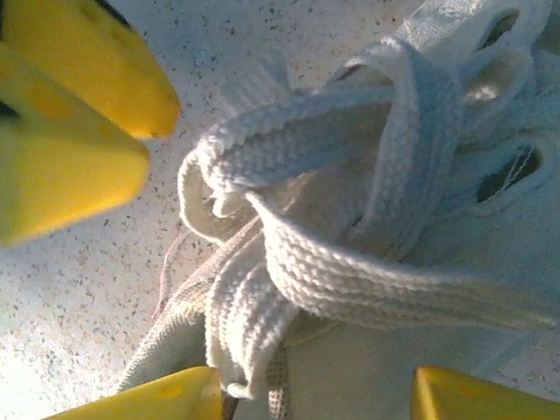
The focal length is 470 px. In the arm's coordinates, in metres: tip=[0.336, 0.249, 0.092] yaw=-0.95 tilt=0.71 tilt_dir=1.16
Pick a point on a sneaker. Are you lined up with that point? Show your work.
Sneaker: at (447, 204)
Going straight down, the gripper lands at: (339, 378)
Gap right in the image ≈ 0.025 m
Gap up in the image ≈ 0.037 m
Image right, in the arm's axes = (cos(yaw), sin(yaw)) = (cos(-0.95), sin(-0.95)) = (0.582, -0.813)
Image up, in the arm's axes = (-sin(yaw), cos(yaw)) = (0.813, 0.582)
Move = gap right * image right + gap up * image up = 0.025 * (0.582, -0.813) + 0.037 * (0.813, 0.582) = (0.045, 0.001) m
New position = tip + move = (0.336, 0.249) + (0.045, 0.001) = (0.381, 0.250) m
Distance to move = sqrt(0.045^2 + 0.001^2) = 0.045 m
Lined up (within 0.02 m)? 0.045 >= 0.02, so no
